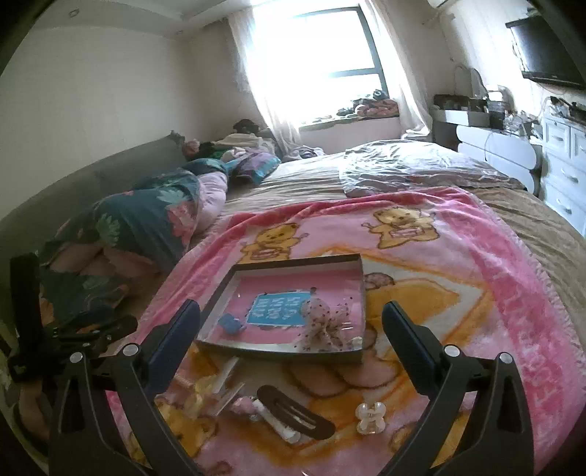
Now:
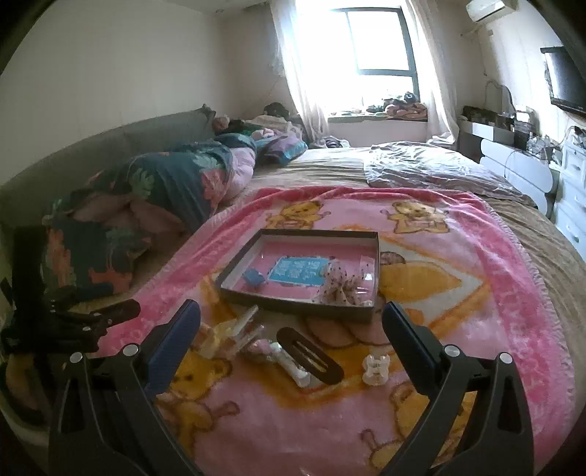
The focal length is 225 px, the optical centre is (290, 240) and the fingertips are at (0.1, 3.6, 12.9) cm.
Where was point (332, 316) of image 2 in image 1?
[318, 361]
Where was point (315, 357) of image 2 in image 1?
[301, 415]
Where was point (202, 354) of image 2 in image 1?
[187, 414]
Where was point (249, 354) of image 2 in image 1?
[233, 414]
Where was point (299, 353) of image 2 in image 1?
[284, 411]
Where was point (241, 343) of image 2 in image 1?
[223, 401]
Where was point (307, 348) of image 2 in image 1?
[291, 406]
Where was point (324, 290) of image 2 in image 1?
[305, 334]
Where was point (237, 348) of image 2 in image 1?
[220, 407]
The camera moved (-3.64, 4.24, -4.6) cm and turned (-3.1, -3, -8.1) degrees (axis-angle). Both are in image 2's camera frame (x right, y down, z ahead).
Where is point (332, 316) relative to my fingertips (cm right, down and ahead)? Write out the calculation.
In image 1: (318, 361)
Lens distortion: too large to triangulate
Estimated depth ~ 34.1 cm
Right of the camera ~ 6.7 cm
Down from the camera ~ 12.1 cm
Offset = (right, down, depth) - fingertips = (6.7, 12.1, 34.1) - (0.1, 3.6, 12.9) = (6.6, 8.5, 21.2) cm
Is that point where the fingertips would close? no
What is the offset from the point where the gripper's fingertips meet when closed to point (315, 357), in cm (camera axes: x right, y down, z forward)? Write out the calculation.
In image 1: (301, 415)
Lens distortion: too large to triangulate
Estimated depth ~ 25.7 cm
Right of the camera ~ 3.1 cm
Down from the camera ~ 14.8 cm
Offset = (right, down, depth) - fingertips = (3.1, 14.8, 25.7) - (0.1, 3.6, 12.9) = (3.0, 11.2, 12.8) cm
Is that point where the fingertips would close? no
